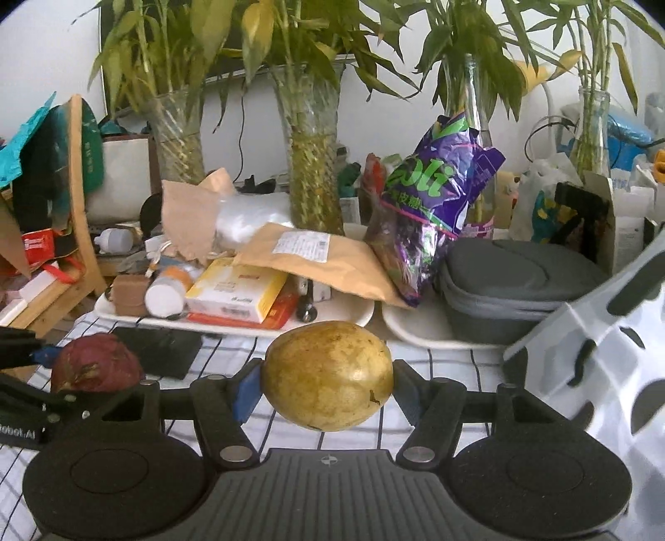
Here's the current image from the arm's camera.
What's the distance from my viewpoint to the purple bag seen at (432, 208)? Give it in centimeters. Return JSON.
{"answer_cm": 31.4}
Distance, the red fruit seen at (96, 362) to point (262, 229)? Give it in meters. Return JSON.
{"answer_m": 0.286}
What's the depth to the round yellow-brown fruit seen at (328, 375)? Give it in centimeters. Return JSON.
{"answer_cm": 11.2}
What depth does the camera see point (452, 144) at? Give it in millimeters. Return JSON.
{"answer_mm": 289}
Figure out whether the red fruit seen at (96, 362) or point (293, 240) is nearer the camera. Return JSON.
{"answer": "red fruit seen at (96, 362)"}
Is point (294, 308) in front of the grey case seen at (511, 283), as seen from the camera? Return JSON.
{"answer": false}
